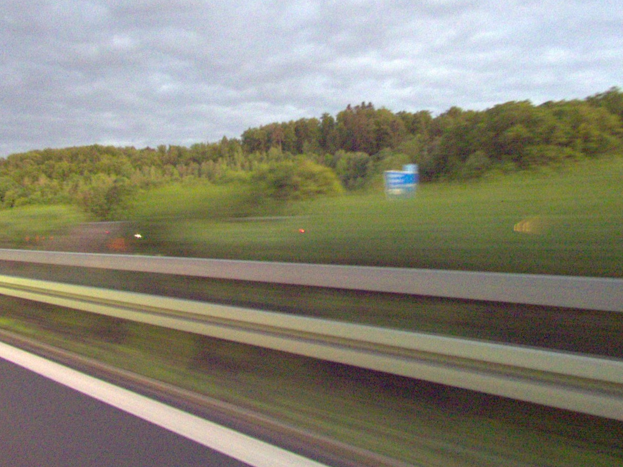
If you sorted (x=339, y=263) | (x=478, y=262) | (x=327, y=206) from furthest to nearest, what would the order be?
(x=327, y=206)
(x=339, y=263)
(x=478, y=262)

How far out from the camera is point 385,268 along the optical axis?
3.90 m

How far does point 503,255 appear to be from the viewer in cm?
354

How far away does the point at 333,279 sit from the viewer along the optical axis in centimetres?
417

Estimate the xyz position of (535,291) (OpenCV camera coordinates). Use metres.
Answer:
(1.38, 0.35, 3.25)

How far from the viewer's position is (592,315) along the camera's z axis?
3.54m

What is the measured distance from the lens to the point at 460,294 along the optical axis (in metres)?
3.52

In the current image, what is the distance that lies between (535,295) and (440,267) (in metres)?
0.84

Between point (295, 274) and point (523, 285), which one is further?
point (295, 274)

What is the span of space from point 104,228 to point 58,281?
149cm

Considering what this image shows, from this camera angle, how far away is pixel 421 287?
371 centimetres

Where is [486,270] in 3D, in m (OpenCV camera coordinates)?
(1.18, 0.24, 3.54)

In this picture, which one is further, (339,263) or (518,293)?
(339,263)

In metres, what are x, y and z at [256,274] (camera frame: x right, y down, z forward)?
(-0.52, 0.38, 4.71)

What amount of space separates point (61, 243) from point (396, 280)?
9892 mm

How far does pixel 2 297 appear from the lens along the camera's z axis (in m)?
9.56

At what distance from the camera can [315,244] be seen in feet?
15.5

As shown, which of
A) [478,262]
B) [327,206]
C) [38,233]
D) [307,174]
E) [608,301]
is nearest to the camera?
[608,301]

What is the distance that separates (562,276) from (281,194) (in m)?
76.1

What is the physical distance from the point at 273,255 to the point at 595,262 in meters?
2.83

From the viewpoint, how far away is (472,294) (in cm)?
350

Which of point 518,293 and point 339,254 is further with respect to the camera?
point 339,254

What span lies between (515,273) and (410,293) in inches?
30.5
